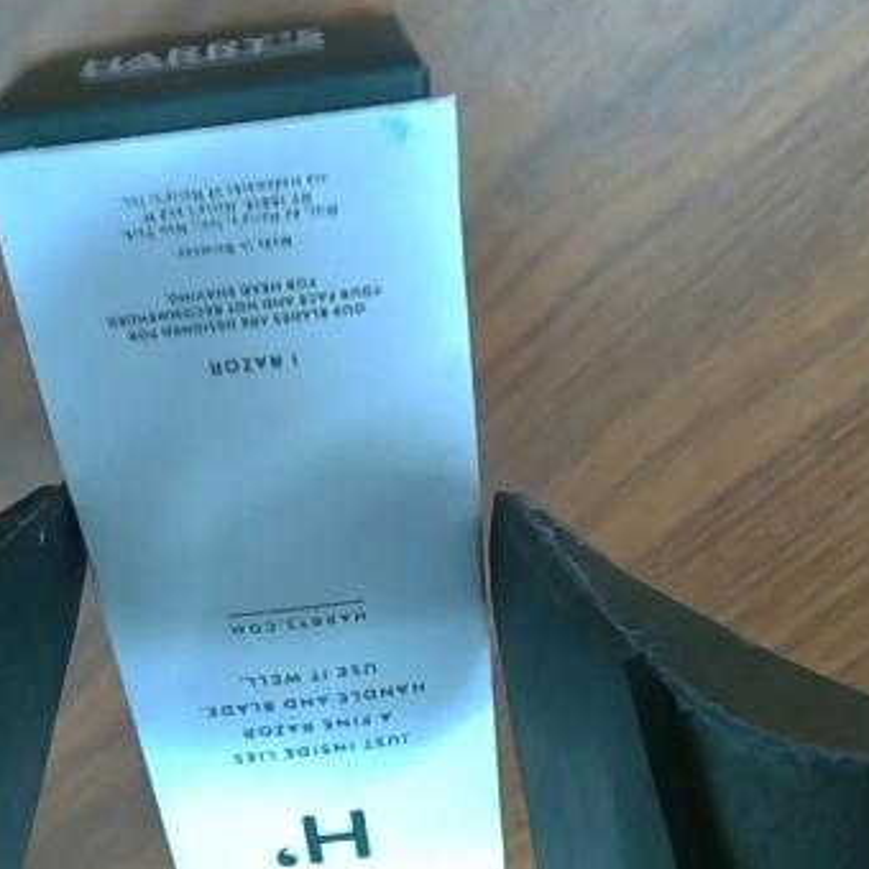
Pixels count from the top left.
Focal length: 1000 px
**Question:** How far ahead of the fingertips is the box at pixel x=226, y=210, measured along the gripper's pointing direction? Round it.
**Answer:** About 1cm

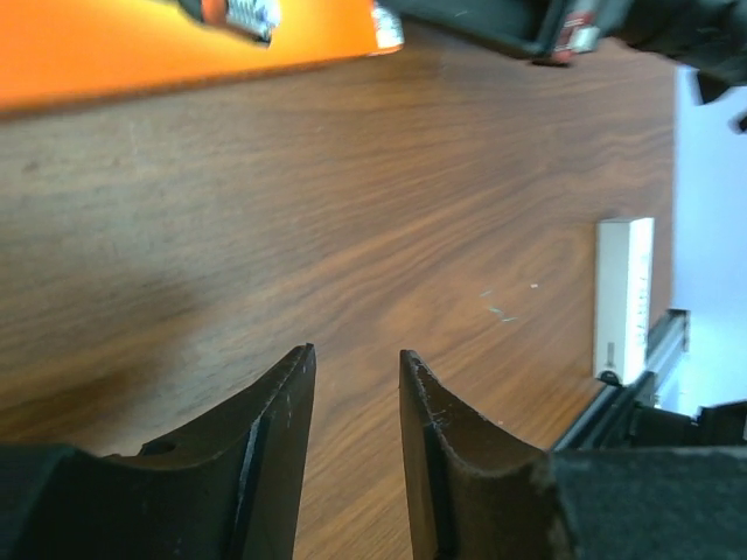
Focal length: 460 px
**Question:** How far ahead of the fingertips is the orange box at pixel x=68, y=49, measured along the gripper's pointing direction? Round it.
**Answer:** About 5cm

